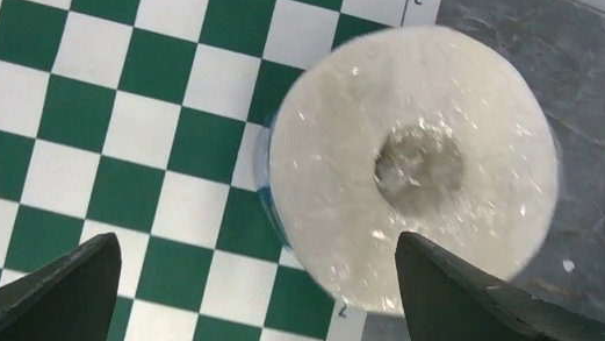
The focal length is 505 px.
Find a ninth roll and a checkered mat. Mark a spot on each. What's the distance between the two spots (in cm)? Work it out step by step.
Ninth roll: pixel (415, 169), depth ≈ 18.6 cm
Checkered mat: pixel (55, 78), depth ≈ 27.7 cm
Difference across the image ≈ 18.0 cm
Depth difference = 27.7 - 18.6 = 9.1 cm
Distance = √(difference across the image² + depth difference²) = √(18.0² + 9.1²) = 20.2 cm
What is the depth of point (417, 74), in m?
0.184
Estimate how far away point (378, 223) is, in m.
0.185
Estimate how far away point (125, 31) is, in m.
0.279
